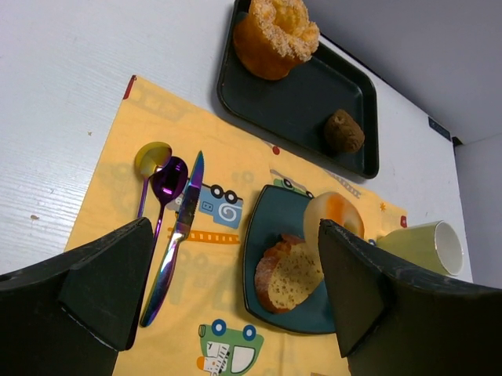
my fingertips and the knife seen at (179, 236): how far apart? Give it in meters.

roughly 0.225 meters

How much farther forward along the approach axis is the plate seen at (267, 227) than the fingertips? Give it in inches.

roughly 5.6 inches

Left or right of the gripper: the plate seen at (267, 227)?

right

